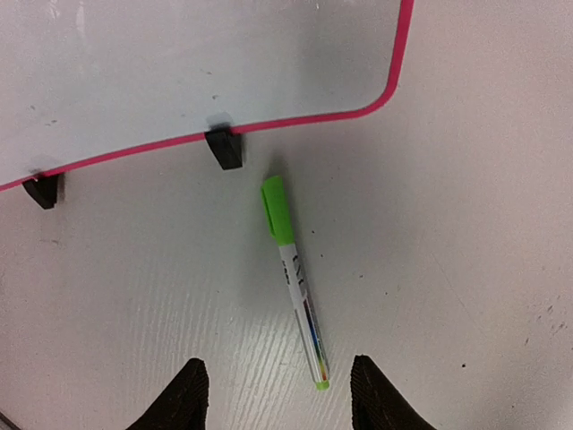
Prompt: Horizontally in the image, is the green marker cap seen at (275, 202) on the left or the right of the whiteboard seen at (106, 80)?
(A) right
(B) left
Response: (A) right

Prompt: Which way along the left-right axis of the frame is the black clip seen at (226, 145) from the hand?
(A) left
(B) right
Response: (A) left

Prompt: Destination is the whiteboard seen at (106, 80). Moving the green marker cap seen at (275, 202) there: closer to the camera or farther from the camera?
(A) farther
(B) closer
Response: (B) closer

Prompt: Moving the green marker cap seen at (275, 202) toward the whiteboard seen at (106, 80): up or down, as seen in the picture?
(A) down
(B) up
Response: (B) up

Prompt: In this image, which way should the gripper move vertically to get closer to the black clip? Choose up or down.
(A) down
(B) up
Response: (B) up

